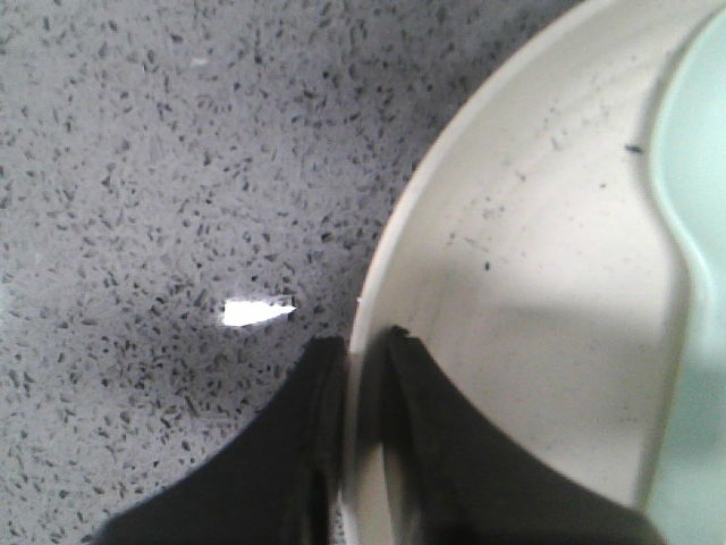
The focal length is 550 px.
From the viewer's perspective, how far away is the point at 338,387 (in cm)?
10.6

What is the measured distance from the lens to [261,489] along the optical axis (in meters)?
0.066

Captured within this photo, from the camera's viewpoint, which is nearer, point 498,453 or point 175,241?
point 498,453

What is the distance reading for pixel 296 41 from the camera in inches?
5.34

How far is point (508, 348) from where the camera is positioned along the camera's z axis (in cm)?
13.6

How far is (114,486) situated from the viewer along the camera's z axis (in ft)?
0.482

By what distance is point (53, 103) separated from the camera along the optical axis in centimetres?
14.2

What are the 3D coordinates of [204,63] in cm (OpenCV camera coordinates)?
(-3.9, -4.5, 13.8)

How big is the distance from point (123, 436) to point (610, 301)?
0.127 metres

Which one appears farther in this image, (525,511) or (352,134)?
(352,134)

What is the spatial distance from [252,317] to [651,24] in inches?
4.39

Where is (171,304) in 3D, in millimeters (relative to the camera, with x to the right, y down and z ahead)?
(-49, 15, 143)

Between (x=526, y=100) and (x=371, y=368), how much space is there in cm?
6.7

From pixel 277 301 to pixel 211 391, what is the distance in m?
0.029

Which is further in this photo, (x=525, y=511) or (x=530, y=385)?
(x=530, y=385)

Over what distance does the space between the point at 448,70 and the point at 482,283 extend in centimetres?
5.1

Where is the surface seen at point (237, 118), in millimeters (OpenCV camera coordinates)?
(-31, -32, 138)

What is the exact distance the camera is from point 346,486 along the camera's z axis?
116 millimetres

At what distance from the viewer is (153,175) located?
0.462ft

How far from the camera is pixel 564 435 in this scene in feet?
0.450

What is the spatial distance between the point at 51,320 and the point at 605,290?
13.9 centimetres
